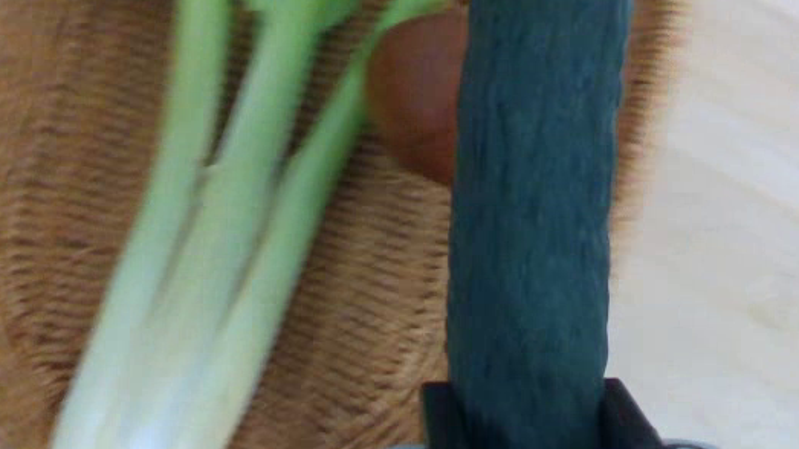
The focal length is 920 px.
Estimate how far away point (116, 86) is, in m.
0.367
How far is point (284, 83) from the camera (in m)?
0.347
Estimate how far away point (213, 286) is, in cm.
32.9
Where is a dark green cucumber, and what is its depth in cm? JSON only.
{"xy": [533, 237], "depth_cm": 17.1}
